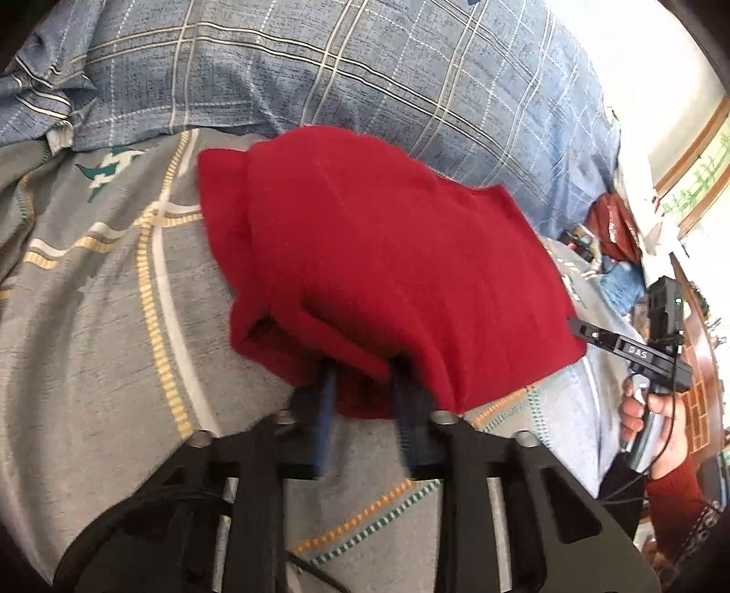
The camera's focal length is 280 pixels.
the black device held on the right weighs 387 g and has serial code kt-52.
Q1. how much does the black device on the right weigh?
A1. it weighs 387 g.

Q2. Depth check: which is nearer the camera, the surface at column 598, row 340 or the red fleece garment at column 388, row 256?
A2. red fleece garment at column 388, row 256

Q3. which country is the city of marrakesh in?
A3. morocco

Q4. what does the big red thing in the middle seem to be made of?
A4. it looks like soft fabric, maybe fleece or a fine knit.

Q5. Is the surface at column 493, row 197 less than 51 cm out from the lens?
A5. yes

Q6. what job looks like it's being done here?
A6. it looks like someone is using hand-held grippers to fold or arrange a red piece of clothing on a bed.

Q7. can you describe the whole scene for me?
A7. a bunched-up red cloth lies on a grey striped cover, with blue plaid fabric behind it and dark gripper jaws in front. on the right, a hand holds another black gripper that reaches the edge of the red cloth. a wood-framed window is partly visible in the upper right.

